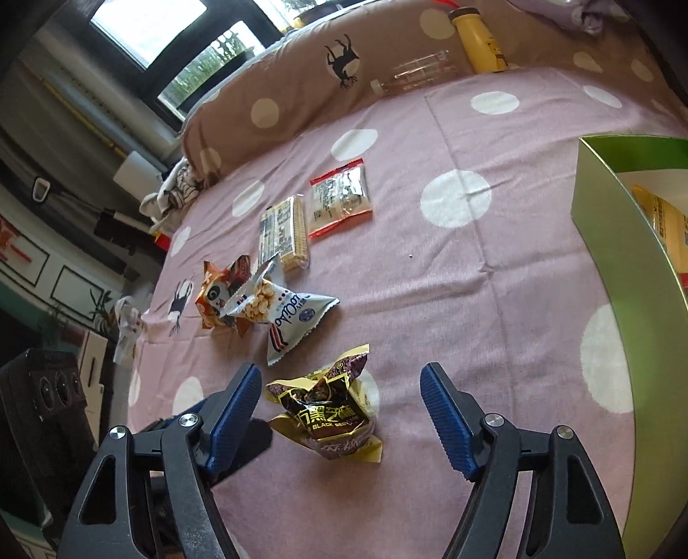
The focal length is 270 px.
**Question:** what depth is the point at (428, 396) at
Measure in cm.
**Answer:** 10.2 cm.

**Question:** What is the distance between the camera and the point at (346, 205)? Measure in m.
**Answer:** 0.260 m.

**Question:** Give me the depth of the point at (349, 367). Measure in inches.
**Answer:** 5.2 in.

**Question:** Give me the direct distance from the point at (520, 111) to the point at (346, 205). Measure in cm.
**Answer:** 24.6 cm.

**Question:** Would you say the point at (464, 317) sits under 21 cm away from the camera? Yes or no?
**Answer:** Yes.

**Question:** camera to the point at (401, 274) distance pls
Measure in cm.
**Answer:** 19.9 cm.

